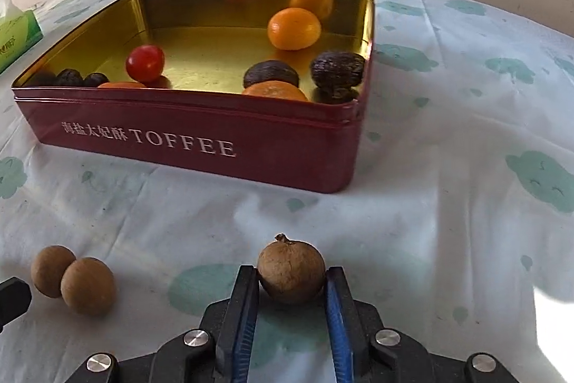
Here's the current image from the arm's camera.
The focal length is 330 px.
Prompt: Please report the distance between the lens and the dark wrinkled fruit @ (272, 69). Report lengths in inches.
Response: ~6.8 in

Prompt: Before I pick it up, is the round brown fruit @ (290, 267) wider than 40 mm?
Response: No

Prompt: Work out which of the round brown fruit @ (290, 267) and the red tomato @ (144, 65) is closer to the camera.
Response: The round brown fruit

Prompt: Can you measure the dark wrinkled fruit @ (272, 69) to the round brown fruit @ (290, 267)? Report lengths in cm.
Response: ~11.5 cm

